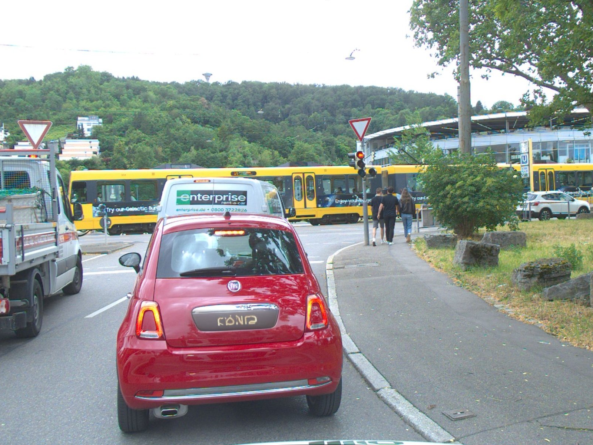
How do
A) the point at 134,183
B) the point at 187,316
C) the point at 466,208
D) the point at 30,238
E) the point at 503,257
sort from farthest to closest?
the point at 134,183, the point at 466,208, the point at 503,257, the point at 30,238, the point at 187,316

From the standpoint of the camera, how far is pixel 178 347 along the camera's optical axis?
393 cm

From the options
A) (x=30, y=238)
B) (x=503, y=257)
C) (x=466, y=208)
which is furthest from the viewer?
(x=466, y=208)

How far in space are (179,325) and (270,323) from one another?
23.7 inches

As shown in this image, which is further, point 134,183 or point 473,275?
point 134,183

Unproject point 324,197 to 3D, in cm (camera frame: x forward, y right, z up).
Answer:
(3610, 171, 144)

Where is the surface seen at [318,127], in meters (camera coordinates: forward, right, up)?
(35.82, 1.34, 5.44)

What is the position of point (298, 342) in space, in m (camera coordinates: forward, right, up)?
(4.09, 0.02, -0.78)

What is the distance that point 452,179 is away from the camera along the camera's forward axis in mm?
18024

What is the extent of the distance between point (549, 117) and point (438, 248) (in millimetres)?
11230

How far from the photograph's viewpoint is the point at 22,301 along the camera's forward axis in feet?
23.7

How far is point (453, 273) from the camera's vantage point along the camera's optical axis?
11066mm

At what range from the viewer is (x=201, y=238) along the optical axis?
423 cm

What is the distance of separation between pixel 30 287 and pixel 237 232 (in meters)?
4.00

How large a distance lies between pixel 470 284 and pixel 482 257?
1.42m

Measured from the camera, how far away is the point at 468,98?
20.4 meters

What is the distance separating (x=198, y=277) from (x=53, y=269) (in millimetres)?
5462

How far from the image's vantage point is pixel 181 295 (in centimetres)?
411

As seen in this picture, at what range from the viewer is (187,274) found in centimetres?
414

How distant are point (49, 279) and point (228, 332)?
600cm

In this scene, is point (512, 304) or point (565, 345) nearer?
point (565, 345)

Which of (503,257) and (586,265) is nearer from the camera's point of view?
(586,265)

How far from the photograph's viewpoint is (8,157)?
28.7ft
